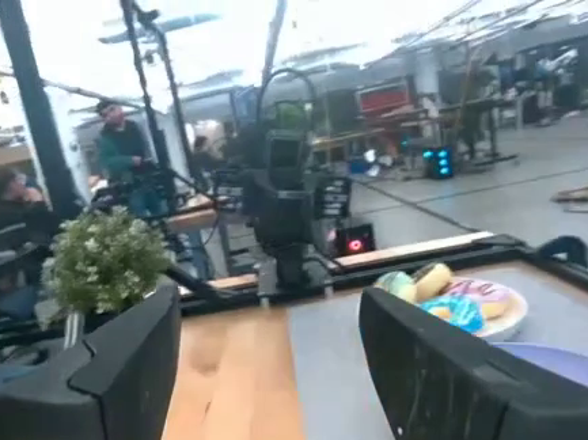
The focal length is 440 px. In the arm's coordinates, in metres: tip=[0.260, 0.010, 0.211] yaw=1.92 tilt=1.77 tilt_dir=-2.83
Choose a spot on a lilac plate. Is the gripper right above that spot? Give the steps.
Lilac plate: pixel (577, 367)
Going straight down, the gripper lands: below the image
Error right in the image: about 0.265 m
Error up in the image: about 0.266 m
Image right, in the arm's axes = (cos(yaw), sin(yaw)) = (cos(1.92), sin(1.92)) = (-0.342, 0.940)
Image up, in the arm's axes = (-sin(yaw), cos(yaw)) = (-0.940, -0.342)
Move = error right * image right + error up * image up = 0.265 * (-0.342, 0.940) + 0.266 * (-0.940, -0.342) = (-0.341, 0.158) m
Target = tip + move = (0.260, 0.010) + (-0.341, 0.158) = (-0.081, 0.168) m
Length of the move = sqrt((-0.341)^2 + 0.158^2) = 0.376 m
Lined up (within 0.02 m)? 0.376 >= 0.02, so no
